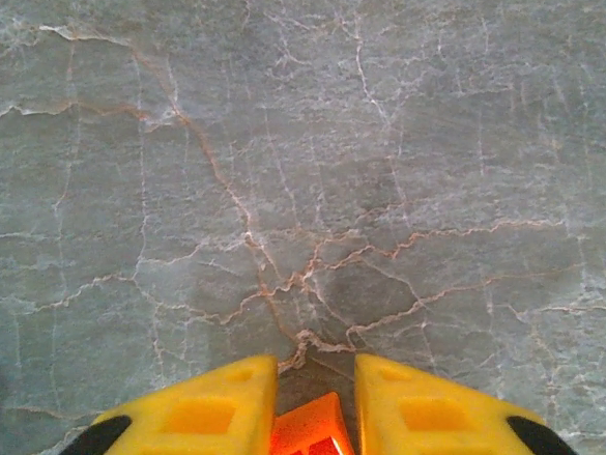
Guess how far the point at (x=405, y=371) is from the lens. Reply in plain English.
Relative to the camera, the point at (x=405, y=371) sits at a depth of 3.2 inches.
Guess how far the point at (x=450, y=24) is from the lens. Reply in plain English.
Relative to the camera, the point at (x=450, y=24) sits at a depth of 3.7 inches.
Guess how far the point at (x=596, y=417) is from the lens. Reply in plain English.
Relative to the camera, the point at (x=596, y=417) sits at a depth of 3.7 inches.
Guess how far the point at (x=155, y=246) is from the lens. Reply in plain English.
Relative to the camera, the point at (x=155, y=246) sits at a depth of 4.1 inches.
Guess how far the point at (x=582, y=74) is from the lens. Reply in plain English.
Relative to the camera, the point at (x=582, y=74) sits at a depth of 3.6 inches.
